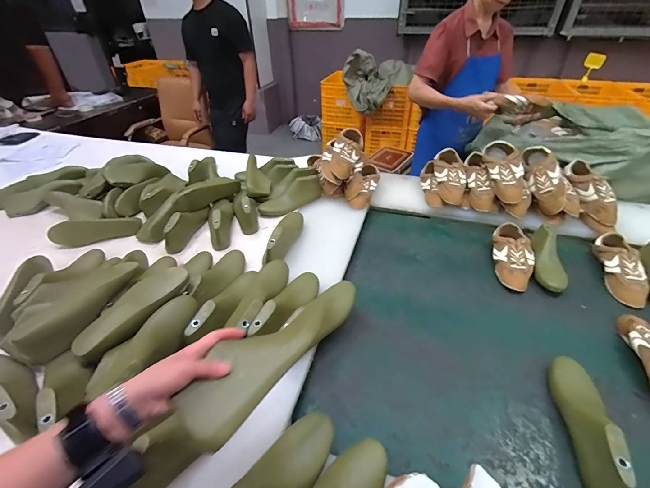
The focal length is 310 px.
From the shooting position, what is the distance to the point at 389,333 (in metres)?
0.767

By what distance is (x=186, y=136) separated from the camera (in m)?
2.088

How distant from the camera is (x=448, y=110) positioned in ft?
4.747

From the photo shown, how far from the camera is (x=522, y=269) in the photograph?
89.3cm

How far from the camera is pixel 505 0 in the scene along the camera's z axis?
1.244 metres

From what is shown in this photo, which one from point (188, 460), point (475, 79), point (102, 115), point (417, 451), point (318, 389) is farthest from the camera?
point (102, 115)

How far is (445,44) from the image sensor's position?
4.352 ft

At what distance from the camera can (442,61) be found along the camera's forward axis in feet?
4.427

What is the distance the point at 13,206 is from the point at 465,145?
1.846m

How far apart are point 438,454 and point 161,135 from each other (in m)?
2.705

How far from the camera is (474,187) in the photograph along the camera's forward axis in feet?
3.623

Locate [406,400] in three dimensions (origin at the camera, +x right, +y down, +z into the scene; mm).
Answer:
(168, 321, 643)

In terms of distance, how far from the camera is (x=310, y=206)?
1.141 metres

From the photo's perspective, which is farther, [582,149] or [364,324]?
[582,149]

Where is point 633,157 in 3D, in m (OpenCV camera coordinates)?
(1.047, -0.292, 1.062)

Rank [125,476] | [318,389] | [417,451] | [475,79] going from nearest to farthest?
[125,476], [417,451], [318,389], [475,79]

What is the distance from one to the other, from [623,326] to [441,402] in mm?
503

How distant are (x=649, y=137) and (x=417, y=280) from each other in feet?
3.114

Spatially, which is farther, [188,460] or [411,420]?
[411,420]

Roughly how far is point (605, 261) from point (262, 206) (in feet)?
3.505

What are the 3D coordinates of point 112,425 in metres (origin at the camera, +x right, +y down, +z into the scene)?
(-0.227, 0.194, 0.336)

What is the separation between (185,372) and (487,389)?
601 millimetres

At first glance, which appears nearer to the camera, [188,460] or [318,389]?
[188,460]
